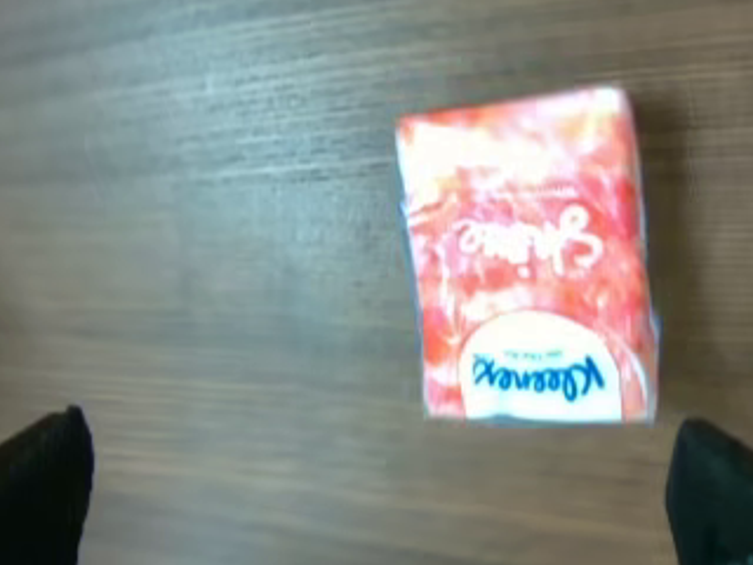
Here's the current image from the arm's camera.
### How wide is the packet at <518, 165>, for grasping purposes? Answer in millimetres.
Best guess: 52 millimetres.

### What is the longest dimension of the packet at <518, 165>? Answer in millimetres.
around 73 millimetres

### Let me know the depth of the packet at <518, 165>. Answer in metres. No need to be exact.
Close to 0.17 metres.

